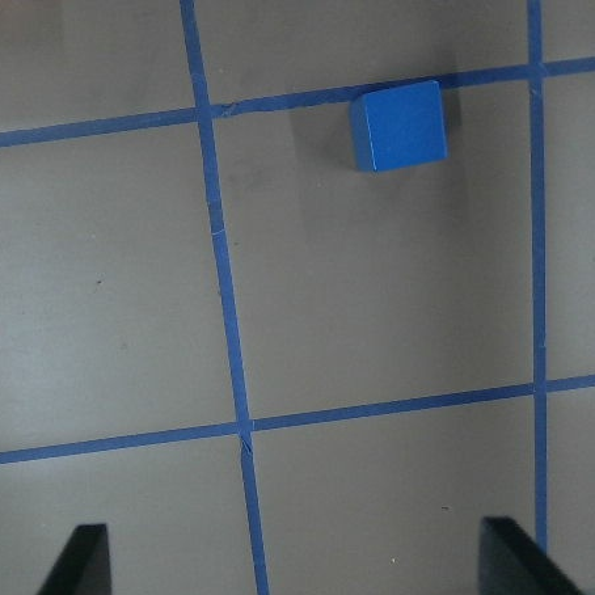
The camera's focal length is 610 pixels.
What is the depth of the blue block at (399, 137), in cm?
37.8
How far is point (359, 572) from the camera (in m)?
0.52
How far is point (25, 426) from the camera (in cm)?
47.7
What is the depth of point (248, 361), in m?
0.47
